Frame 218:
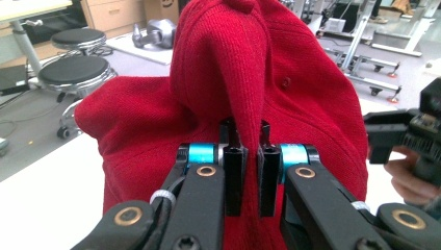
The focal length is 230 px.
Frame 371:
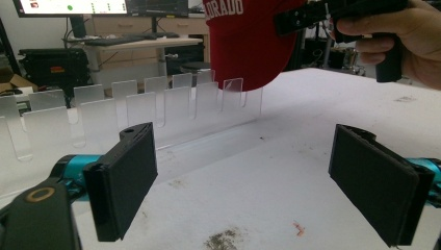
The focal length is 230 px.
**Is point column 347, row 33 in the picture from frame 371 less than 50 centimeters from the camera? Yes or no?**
Yes

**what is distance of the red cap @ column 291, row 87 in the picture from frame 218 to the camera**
About 14.7 centimeters

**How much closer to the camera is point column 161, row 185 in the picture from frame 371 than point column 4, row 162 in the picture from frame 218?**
94.0 centimeters

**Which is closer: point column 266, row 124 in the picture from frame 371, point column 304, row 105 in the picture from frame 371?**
Point column 266, row 124 in the picture from frame 371

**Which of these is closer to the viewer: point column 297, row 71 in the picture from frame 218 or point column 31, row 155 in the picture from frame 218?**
Point column 297, row 71 in the picture from frame 218

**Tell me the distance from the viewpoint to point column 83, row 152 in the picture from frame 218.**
About 39.7 centimeters

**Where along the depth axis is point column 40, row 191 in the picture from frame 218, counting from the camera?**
About 32.9 centimeters

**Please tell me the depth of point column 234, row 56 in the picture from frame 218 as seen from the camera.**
About 8.9 centimeters

